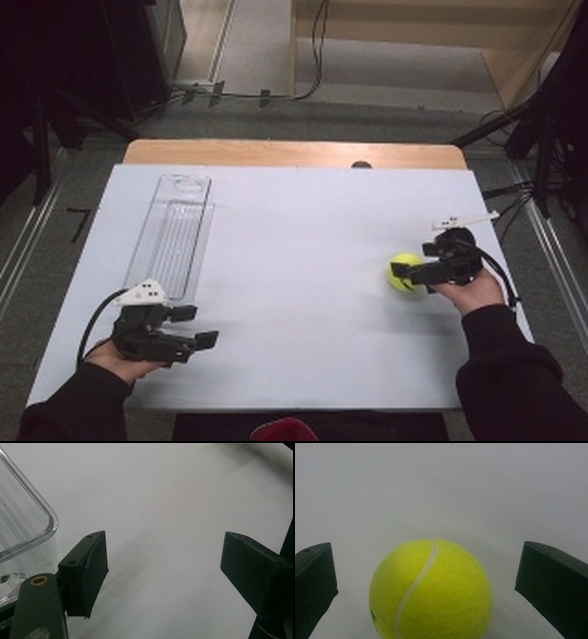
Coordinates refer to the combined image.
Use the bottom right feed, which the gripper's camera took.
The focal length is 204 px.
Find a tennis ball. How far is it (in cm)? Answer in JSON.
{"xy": [431, 601], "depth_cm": 8.5}
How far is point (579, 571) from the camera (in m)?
0.066
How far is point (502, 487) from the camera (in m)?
0.164
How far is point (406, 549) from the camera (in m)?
0.100
